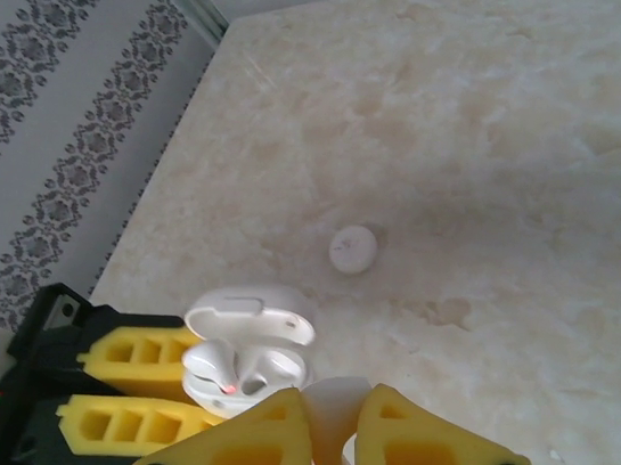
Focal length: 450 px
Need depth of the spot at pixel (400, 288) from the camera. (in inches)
16 in
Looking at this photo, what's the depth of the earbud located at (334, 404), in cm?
8 cm
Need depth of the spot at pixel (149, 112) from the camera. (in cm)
78 cm
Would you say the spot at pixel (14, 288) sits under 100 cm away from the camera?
yep
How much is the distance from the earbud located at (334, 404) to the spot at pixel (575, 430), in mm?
296 mm
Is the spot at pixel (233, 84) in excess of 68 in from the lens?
nope
